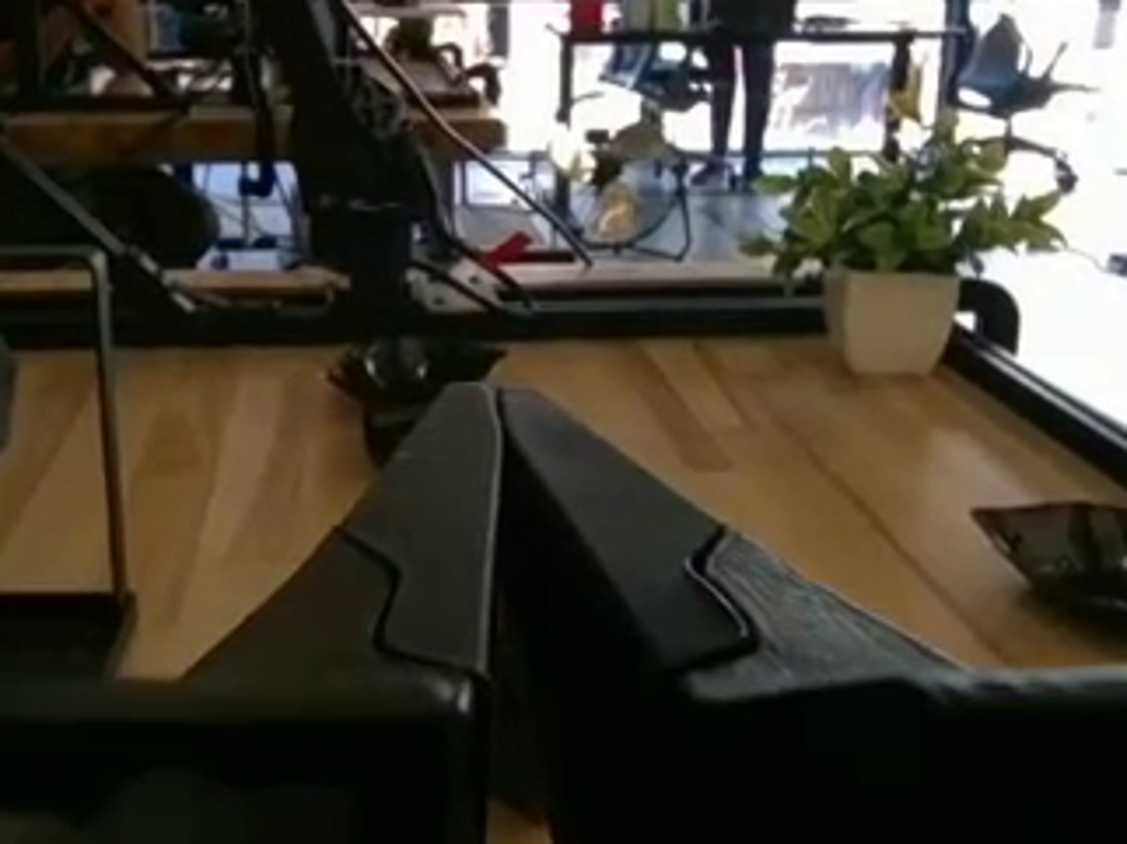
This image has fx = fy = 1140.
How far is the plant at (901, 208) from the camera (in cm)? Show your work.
Actual size ≈ 6.7 cm
Opposite edges: (899, 160), (904, 272)
Apparent size = sqrt((904 - 899)^2 + (272 - 160)^2) = 112 px
Distance from the camera = focal length * actual size / apparent size = 1140 * 6.7 / 112 = 68.2 cm
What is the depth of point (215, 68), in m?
1.906
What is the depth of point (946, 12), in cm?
438.8
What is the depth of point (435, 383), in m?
0.665
